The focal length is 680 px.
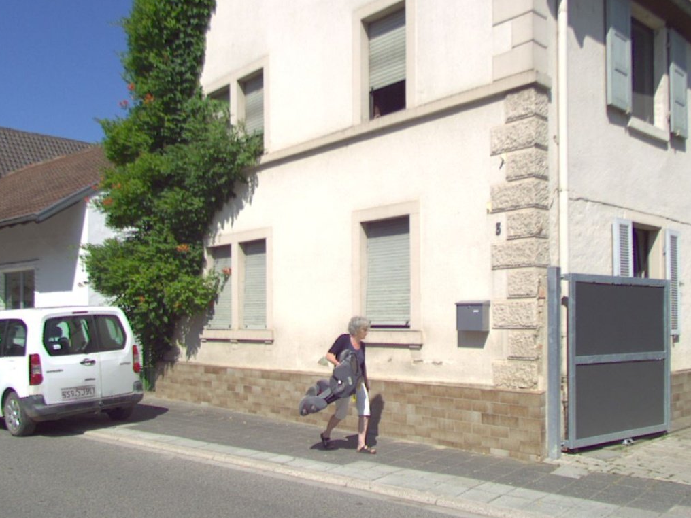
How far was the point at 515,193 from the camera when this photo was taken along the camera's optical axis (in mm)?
7339

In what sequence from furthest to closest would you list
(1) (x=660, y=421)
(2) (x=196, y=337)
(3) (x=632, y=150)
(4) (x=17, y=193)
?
(4) (x=17, y=193) > (2) (x=196, y=337) > (3) (x=632, y=150) > (1) (x=660, y=421)

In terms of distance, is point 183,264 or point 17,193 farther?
point 17,193

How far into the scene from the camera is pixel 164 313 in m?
12.4

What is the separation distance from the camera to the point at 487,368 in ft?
24.4

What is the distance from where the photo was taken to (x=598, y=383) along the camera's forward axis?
23.6ft

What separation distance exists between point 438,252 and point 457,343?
3.54 feet

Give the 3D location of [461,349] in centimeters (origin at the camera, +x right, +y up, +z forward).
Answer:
(133, -102, 776)

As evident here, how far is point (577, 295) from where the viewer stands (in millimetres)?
7503

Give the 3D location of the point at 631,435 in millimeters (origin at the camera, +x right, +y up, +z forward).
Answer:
(3222, -1933, 7542)

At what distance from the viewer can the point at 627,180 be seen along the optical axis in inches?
340

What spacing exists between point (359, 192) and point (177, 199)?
162 inches

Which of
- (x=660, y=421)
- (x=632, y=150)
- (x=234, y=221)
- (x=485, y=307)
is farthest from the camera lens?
(x=234, y=221)

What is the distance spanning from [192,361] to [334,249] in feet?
13.9

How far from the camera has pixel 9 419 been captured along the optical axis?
30.3ft

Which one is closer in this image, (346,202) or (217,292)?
(346,202)

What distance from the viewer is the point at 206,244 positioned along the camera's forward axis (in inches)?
471

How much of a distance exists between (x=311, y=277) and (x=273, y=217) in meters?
1.31

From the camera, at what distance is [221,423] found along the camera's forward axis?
9945 mm

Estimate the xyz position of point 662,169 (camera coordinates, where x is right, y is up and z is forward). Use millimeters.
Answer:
(4266, 1162, 9307)

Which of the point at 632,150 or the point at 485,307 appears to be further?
the point at 632,150

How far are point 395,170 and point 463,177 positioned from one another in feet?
3.68

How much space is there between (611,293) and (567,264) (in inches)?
24.8
